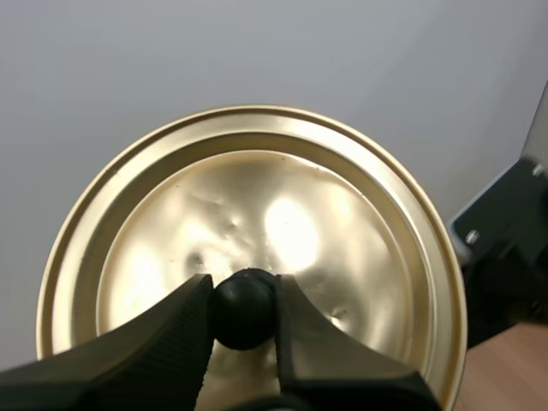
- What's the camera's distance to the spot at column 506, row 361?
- 47.2 centimetres
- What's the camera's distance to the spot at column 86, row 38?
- 25.6 centimetres
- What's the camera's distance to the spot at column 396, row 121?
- 45.9 centimetres
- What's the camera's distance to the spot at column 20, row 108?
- 26.2 centimetres
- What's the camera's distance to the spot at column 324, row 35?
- 34.6 centimetres
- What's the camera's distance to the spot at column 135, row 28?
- 26.8 centimetres
